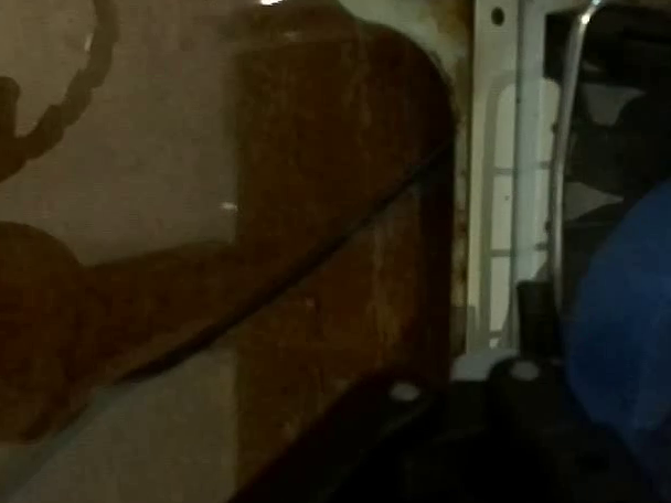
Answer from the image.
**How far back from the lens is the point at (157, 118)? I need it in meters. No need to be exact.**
0.20 meters

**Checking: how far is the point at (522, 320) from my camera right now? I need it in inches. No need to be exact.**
6 inches

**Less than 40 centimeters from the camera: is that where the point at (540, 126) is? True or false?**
true

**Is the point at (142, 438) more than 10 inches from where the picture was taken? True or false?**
false

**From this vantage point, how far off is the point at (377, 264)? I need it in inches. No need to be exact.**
9 inches

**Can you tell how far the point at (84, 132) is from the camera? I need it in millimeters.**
192 millimeters

